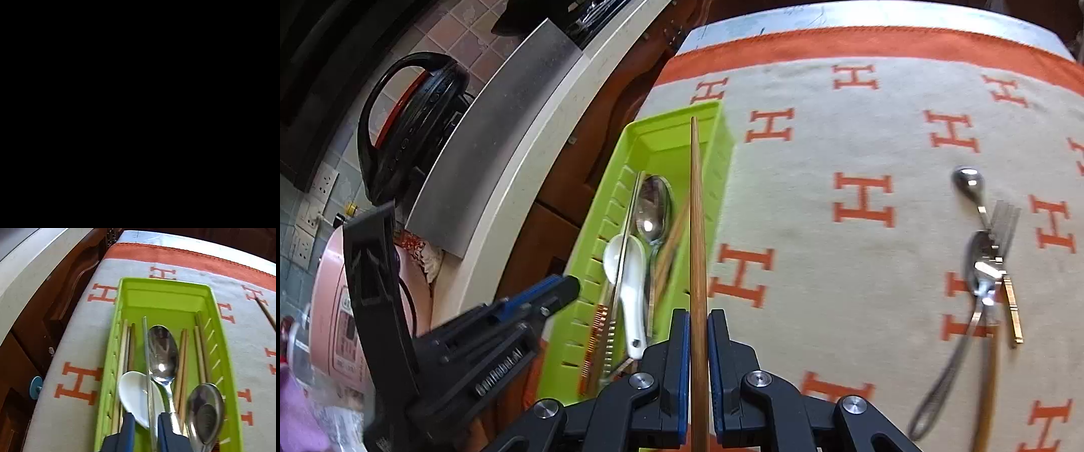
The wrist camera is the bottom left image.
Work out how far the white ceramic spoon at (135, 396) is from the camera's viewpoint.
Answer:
7.5 in.
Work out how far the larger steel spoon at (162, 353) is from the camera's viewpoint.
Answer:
8.3 in.
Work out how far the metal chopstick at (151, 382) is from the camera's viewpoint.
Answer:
7.6 in.
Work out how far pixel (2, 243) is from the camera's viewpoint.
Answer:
7.6 in.
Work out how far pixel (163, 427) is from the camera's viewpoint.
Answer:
3.9 in.
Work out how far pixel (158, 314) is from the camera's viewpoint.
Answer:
10.9 in.
